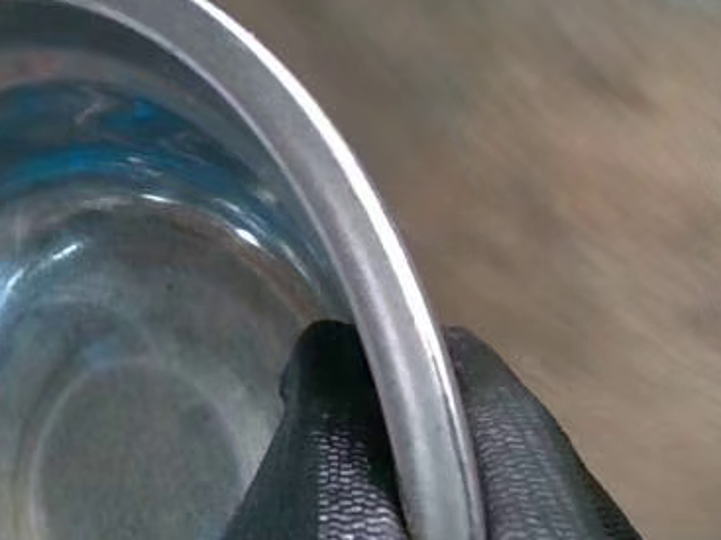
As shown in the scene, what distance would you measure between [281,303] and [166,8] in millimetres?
52

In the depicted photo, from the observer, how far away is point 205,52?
7.8cm

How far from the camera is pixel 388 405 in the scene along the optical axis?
66 mm

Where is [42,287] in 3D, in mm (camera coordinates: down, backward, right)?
(3, -142, -58)

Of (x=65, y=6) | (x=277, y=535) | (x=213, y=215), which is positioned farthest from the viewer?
(x=213, y=215)

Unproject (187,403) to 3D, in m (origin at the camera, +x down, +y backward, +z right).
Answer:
(0.022, -0.130, -0.028)

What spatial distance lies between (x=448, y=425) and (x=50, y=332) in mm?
100

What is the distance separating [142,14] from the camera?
82 millimetres

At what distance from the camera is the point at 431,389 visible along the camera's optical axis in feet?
0.216

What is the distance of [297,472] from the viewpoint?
0.065 m

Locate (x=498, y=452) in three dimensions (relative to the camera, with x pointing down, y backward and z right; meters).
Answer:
(0.016, -0.069, 0.012)

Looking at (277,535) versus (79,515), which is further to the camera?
(79,515)

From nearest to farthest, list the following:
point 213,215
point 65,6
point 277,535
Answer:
point 277,535 < point 65,6 < point 213,215

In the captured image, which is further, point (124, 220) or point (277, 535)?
point (124, 220)

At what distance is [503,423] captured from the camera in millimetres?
72

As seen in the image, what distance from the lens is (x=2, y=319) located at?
0.144 meters

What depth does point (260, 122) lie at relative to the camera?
0.074 metres

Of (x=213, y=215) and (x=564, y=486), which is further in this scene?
(x=213, y=215)

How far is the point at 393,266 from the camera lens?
6.9 cm

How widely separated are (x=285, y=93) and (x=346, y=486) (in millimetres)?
35

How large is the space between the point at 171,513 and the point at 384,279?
3.15 inches

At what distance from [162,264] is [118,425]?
2.9cm

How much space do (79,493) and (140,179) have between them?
5.7cm
